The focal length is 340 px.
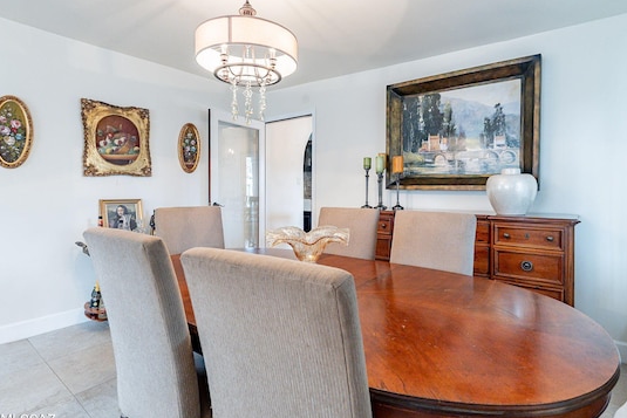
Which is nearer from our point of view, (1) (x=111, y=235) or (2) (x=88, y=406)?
(1) (x=111, y=235)

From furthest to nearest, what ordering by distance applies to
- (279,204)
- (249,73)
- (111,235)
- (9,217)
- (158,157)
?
(279,204), (158,157), (9,217), (249,73), (111,235)

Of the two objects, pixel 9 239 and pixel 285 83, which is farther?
pixel 285 83

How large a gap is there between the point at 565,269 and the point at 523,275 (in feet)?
0.80

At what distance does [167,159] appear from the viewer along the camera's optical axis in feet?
11.8

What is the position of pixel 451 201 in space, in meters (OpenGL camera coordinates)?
(1.25, 0.07, -3.01)

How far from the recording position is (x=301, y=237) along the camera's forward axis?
5.67 feet

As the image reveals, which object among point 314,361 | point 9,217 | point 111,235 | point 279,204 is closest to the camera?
point 314,361

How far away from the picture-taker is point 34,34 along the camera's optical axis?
2.72 m

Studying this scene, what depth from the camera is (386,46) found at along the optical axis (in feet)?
9.18

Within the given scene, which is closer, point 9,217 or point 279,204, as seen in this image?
point 9,217

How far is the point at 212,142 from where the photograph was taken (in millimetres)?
3725

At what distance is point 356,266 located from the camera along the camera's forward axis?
1875mm

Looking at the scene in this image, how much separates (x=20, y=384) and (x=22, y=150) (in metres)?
1.68

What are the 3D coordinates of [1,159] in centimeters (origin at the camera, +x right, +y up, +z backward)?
(-232, 37, -263)

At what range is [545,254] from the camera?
216 cm

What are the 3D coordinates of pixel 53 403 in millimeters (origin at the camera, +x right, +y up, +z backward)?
(-1406, -1051, -1966)

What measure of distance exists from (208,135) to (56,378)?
8.47 feet

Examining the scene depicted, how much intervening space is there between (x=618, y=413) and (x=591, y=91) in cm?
204

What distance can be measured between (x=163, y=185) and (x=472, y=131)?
9.96 feet

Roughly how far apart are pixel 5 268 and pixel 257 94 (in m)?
2.98

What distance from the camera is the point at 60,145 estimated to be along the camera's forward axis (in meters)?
2.93

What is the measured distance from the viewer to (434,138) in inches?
118
